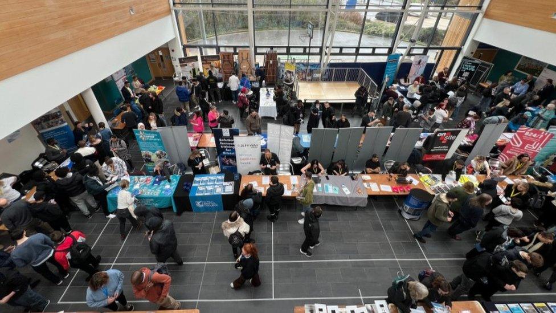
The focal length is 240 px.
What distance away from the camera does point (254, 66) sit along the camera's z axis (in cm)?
1369

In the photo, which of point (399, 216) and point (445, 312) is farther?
point (399, 216)

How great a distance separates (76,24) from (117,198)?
5058 millimetres

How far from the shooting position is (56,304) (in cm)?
488

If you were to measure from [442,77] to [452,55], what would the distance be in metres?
2.57

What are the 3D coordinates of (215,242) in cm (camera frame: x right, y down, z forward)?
(-158, 215, 602)

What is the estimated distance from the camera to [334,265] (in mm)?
5570

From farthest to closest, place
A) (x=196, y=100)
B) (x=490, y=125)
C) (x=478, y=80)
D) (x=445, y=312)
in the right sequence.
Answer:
(x=478, y=80) > (x=196, y=100) > (x=490, y=125) > (x=445, y=312)

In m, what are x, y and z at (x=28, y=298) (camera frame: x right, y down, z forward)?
(-4.51, 2.57, 4.34)

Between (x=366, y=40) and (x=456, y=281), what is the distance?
12897mm

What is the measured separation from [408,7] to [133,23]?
41.9 ft

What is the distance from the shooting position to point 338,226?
6430mm

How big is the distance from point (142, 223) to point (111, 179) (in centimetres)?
142

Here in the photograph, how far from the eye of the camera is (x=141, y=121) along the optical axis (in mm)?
10000

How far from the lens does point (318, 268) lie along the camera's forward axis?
5.50 m

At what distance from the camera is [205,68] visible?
44.5 ft

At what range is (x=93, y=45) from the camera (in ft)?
24.6

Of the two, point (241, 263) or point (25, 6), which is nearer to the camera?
point (241, 263)

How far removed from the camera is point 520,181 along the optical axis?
18.8ft

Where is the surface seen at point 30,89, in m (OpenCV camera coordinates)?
(-5.87, -1.58, 5.69)

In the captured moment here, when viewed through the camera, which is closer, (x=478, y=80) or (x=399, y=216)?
(x=399, y=216)

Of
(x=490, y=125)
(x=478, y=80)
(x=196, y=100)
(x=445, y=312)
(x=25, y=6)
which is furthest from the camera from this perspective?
(x=478, y=80)

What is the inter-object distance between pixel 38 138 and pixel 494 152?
612 inches
